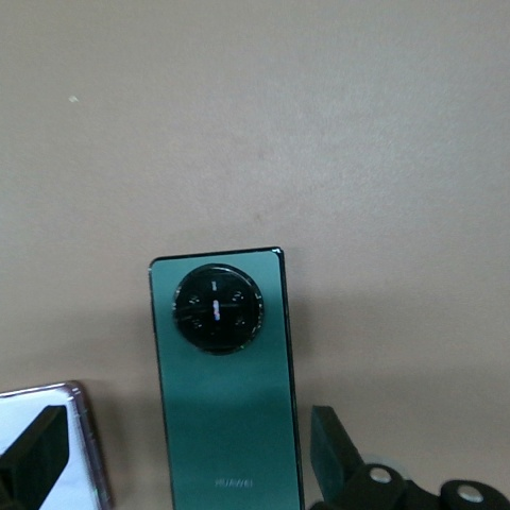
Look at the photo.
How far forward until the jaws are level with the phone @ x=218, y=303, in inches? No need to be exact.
About 2 in
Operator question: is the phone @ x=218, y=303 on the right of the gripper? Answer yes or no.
Yes
